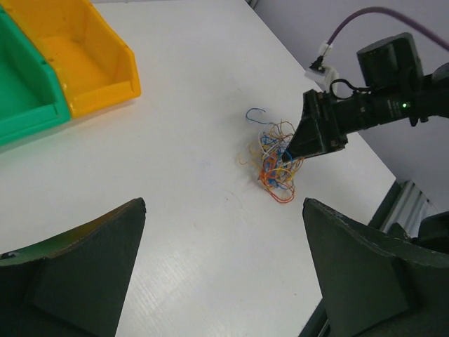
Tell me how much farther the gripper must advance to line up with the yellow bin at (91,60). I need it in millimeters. 366
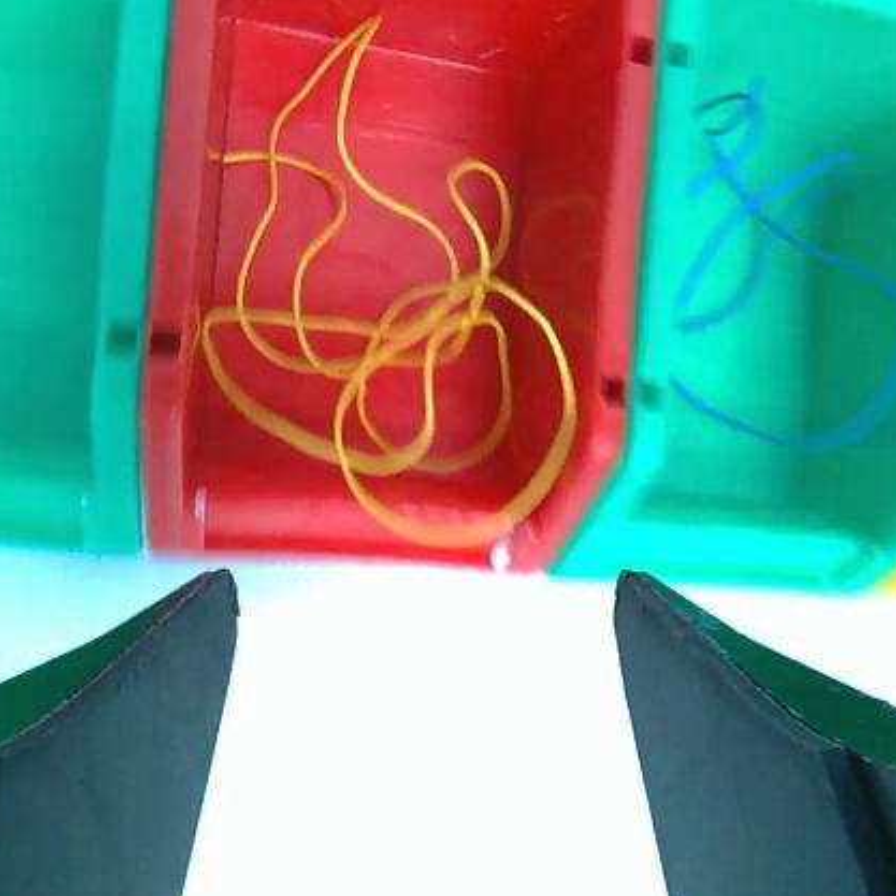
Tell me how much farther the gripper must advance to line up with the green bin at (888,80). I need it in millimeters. 188
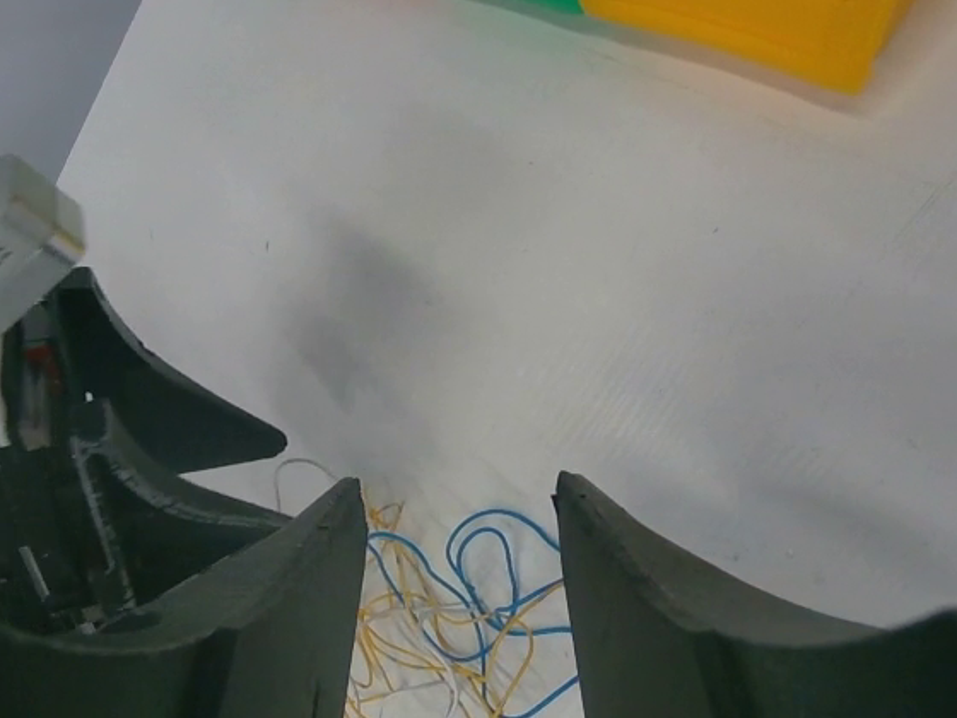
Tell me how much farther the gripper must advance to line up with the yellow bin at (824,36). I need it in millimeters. 150
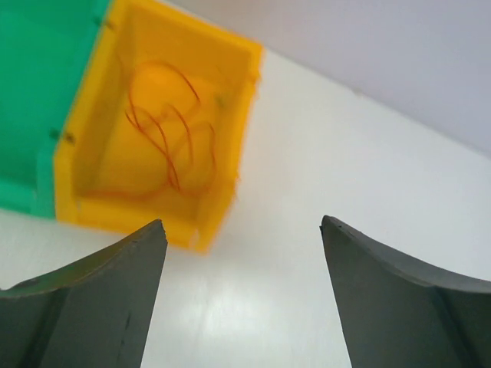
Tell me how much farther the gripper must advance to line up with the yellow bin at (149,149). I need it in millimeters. 127
